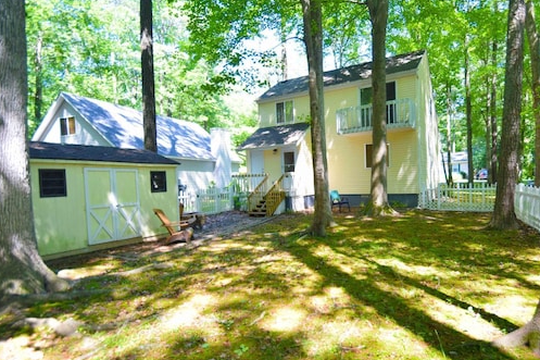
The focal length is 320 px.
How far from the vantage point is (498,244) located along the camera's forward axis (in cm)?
737

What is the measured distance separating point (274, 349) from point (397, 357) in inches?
51.6

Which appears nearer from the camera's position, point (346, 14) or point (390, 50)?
point (346, 14)

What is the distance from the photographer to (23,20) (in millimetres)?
5939

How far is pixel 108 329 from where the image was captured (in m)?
4.41

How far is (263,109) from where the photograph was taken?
22149mm

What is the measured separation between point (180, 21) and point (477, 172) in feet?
149

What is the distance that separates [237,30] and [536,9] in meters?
14.4

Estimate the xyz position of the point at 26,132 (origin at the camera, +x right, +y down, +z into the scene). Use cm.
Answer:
(-410, -80, 592)

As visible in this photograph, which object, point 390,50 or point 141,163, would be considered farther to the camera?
point 390,50

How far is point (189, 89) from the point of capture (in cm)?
3282

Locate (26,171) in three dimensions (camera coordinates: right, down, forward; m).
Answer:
(-4.07, -0.13, 5.85)

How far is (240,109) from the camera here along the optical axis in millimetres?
43722

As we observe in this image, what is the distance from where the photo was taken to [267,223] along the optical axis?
1333 cm

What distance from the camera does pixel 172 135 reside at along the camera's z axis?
24.3 metres

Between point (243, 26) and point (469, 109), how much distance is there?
17337mm

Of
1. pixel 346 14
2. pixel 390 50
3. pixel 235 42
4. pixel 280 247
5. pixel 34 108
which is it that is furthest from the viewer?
pixel 34 108

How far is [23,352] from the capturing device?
398 cm

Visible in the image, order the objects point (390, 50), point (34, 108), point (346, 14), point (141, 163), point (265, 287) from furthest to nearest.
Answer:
point (34, 108) → point (390, 50) → point (346, 14) → point (141, 163) → point (265, 287)

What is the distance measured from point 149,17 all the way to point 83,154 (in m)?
6.88

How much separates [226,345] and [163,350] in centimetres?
71

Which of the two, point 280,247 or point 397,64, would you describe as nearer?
point 280,247

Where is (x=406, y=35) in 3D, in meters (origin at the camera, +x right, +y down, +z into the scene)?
(11.17, -11.70, 25.67)
